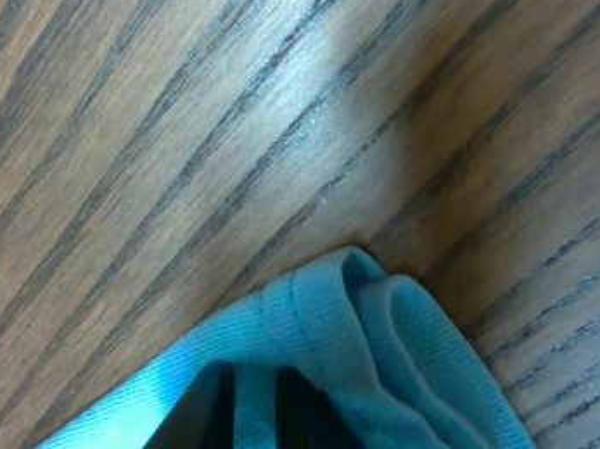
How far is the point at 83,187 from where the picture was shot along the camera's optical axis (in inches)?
3.86

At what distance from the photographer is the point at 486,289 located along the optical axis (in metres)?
0.09

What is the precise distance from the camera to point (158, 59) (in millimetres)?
89

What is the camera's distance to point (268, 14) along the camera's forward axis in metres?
0.08

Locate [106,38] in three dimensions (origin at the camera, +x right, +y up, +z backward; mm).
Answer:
(-32, 31, -89)

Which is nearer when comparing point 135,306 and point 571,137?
point 571,137

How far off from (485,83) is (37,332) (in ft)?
0.31

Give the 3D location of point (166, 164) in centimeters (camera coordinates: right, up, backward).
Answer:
(-2.3, 1.0, -9.4)

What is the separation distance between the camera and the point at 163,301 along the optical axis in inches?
3.99

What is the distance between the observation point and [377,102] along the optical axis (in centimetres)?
8.4

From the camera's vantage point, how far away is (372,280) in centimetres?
9.0

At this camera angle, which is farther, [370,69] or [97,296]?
[97,296]

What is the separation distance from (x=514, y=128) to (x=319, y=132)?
0.092ft

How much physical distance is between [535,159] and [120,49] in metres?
0.07

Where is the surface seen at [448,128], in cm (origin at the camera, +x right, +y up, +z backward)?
(2.2, 1.4, -8.3)

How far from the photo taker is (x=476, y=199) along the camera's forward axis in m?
0.09

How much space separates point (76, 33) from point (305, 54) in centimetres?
3.9

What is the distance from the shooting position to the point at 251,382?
0.311 ft

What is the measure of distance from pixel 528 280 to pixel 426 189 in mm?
20

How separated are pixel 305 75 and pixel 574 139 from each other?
0.129 ft
